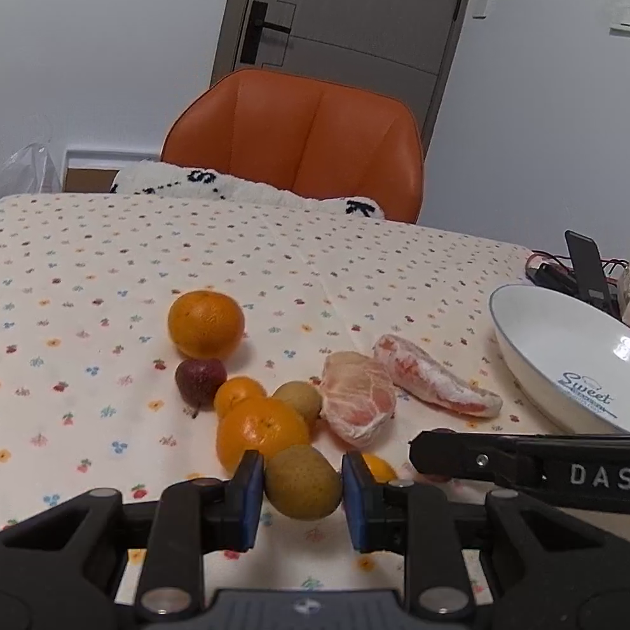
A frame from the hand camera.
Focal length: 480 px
Vertical direction in the photo, the yellow-brown speckled fruit seen at [301, 482] to the white plate seen at [587, 370]: up.
From the big orange seen at [266, 425], the spot where the white plate seen at [587, 370] is lies, in the camera's frame, 25.4 cm right, 1.3 cm up and 16.3 cm forward.
The yellow-brown speckled fruit seen at [301, 482], as compared with the white plate seen at [587, 370], is found further to the left in the image.
toward the white plate seen at [587, 370], the camera-relative depth direction for the yellow-brown speckled fruit seen at [301, 482]: farther
